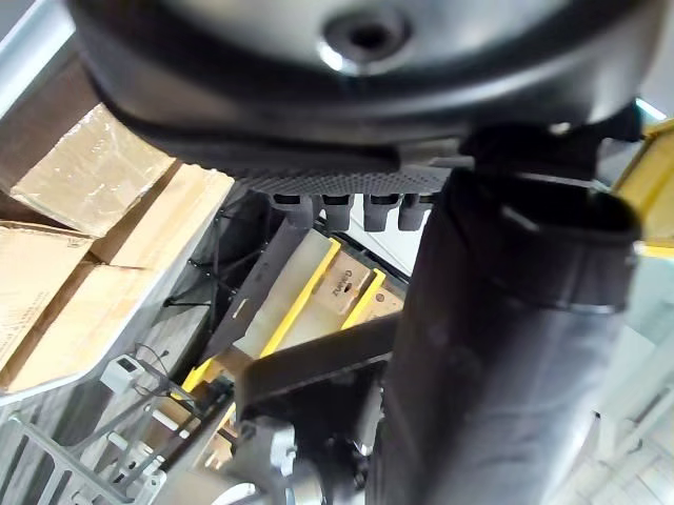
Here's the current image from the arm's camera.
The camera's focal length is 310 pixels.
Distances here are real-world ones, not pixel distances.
Between the spot at (x=35, y=157) and the spot at (x=463, y=63), how far is it? Answer in a sentence. The distance is about 45.0 cm.
From where the camera stands, is the spot at (x=44, y=222) or the spot at (x=30, y=159) closer? Tell me briefly. The spot at (x=30, y=159), by the look of it.
Need depth of the spot at (x=463, y=63) from the camera. Answer in a sentence. I'd say 4.4 cm.
The spot at (x=35, y=157) or the spot at (x=41, y=260), which one's closer? Answer in a sentence. It looks like the spot at (x=35, y=157) is nearer.
How far is the spot at (x=68, y=148) from where the picture was taken? Answer in a sentence. The spot at (x=68, y=148) sits about 33.9 cm away.
Compute the depth of the spot at (x=117, y=183) in camera coordinates. Answer in a sentence. It's 41.6 cm away.
How far off is the spot at (x=30, y=159) from the spot at (x=44, y=222)? Answer in a sentence. The distance is about 11.1 cm.
